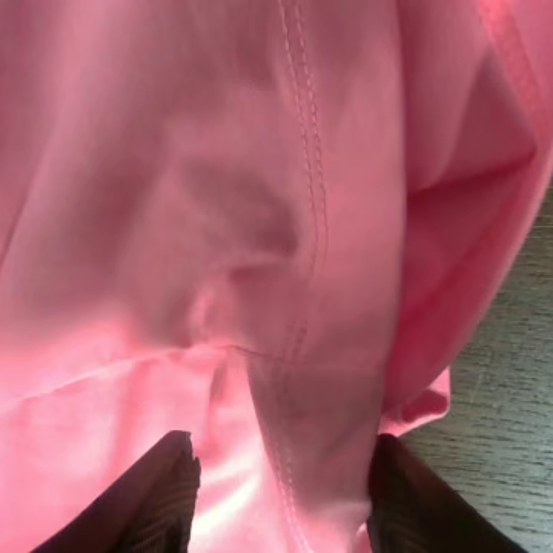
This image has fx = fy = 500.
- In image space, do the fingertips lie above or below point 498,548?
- The fingertips appear above point 498,548 in the camera image.
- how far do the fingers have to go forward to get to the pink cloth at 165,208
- I'd say 1.4 inches.
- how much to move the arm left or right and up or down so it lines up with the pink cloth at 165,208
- 1.0 inches left and 1.5 inches up to line up with the pink cloth at 165,208.
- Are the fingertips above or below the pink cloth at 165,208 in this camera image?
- The fingertips appear below the pink cloth at 165,208 in the camera image.
